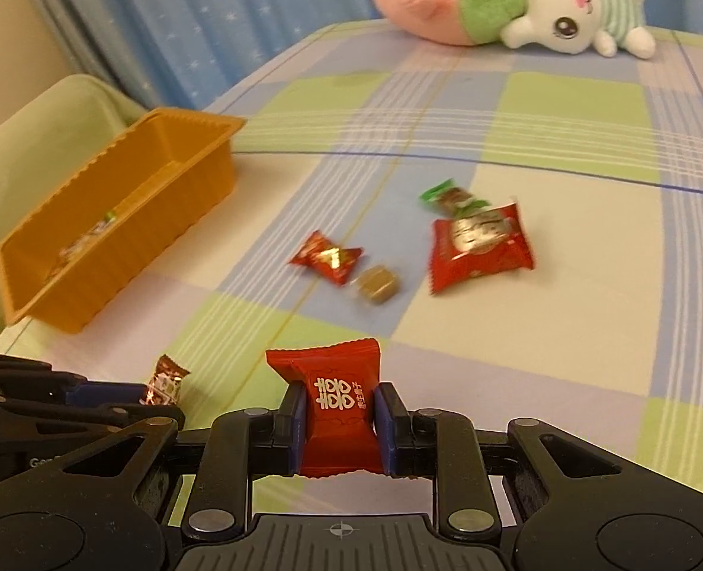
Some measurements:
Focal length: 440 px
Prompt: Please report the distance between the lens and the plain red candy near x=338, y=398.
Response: 13.4 centimeters

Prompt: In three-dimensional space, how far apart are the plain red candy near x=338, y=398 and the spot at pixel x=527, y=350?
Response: 13.0 centimeters

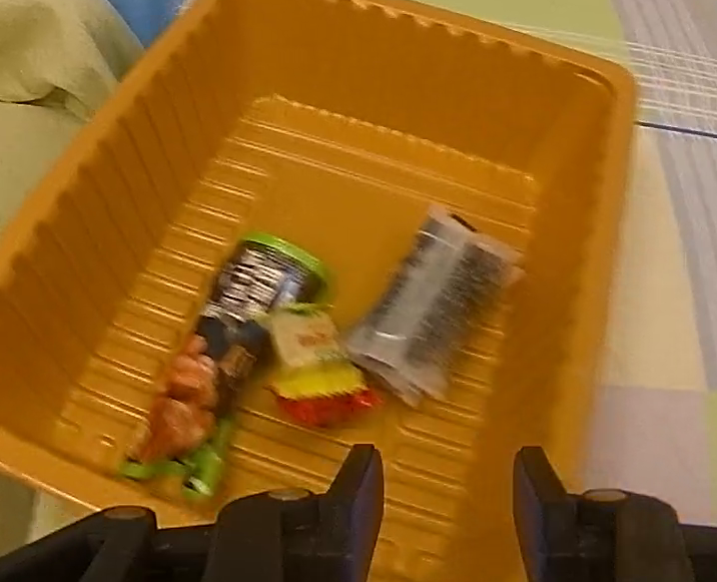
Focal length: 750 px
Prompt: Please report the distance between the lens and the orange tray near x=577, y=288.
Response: 25.7 centimeters

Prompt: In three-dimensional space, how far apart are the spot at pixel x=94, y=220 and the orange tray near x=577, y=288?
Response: 18.7 centimeters

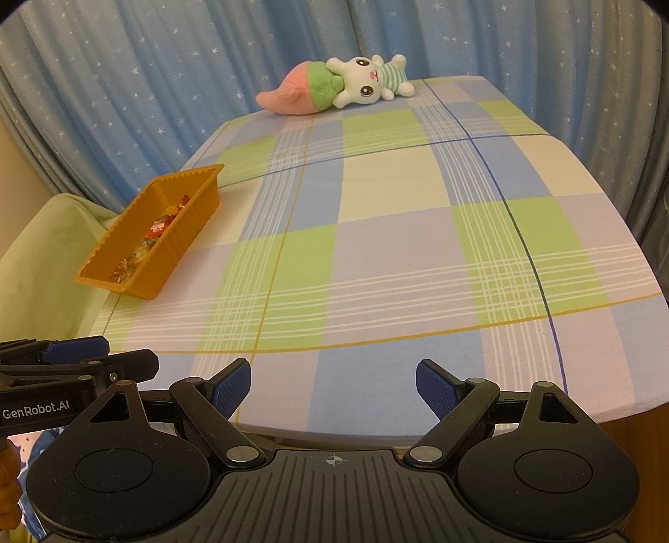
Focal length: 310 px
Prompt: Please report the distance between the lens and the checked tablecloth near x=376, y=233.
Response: 36.6 centimeters

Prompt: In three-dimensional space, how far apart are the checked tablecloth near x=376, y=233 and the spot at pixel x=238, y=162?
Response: 40.3 centimeters

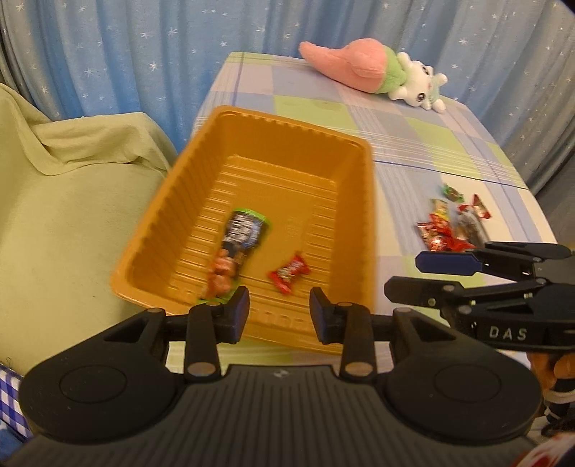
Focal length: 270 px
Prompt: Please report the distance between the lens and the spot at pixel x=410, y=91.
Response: 52.7 centimeters

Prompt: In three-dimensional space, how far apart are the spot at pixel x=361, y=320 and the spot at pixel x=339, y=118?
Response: 45.7 centimeters

